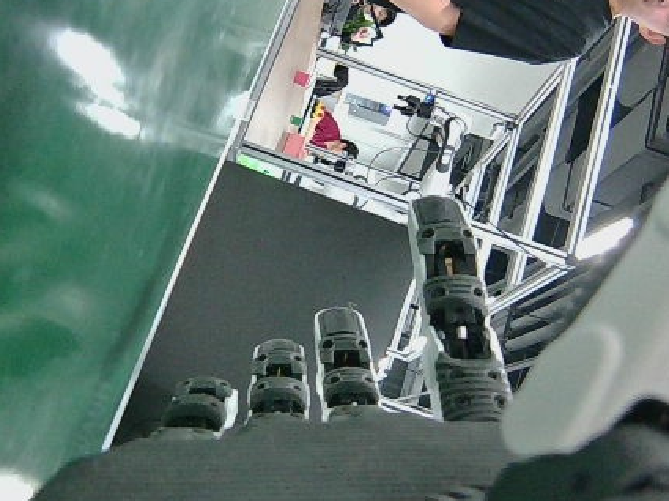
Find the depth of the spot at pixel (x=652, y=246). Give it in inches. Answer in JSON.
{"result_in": 2.9}
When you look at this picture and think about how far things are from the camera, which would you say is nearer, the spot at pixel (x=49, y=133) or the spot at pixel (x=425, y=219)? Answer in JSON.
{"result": "spot at pixel (x=49, y=133)"}
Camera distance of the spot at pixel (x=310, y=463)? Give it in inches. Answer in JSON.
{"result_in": 3.5}
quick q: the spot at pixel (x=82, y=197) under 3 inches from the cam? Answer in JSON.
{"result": false}
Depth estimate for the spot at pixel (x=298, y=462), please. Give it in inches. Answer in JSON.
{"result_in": 3.5}
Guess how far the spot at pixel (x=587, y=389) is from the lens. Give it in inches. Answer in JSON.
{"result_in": 2.9}
